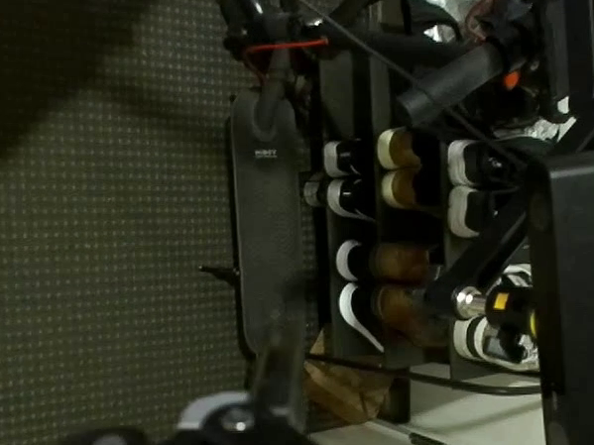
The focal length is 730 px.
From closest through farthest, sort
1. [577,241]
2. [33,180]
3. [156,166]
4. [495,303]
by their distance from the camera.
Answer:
[577,241] → [495,303] → [33,180] → [156,166]

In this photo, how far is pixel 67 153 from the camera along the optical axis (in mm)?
1638

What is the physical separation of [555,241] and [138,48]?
59.48 inches

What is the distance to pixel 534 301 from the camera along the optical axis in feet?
1.24

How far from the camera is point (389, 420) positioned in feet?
6.68

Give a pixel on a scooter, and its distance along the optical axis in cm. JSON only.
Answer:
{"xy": [267, 215], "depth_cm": 179.4}

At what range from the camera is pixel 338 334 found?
1786mm

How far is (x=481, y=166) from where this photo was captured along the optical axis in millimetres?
1411

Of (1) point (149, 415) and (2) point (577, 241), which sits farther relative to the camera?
(1) point (149, 415)

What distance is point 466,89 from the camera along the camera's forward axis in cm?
74.7

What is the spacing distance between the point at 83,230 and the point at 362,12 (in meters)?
0.76

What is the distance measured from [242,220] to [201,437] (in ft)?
5.44

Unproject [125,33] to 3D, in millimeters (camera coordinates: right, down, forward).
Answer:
(-378, -420, 1710)

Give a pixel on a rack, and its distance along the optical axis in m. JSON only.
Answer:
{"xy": [404, 227], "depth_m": 1.598}

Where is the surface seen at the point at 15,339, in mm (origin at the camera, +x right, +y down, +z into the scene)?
(-585, 248, 1576)

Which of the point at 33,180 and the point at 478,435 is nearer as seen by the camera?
the point at 33,180

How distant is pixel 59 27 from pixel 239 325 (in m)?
0.78

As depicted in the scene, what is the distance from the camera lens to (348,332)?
1777 mm

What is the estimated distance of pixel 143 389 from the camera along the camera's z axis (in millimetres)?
1712
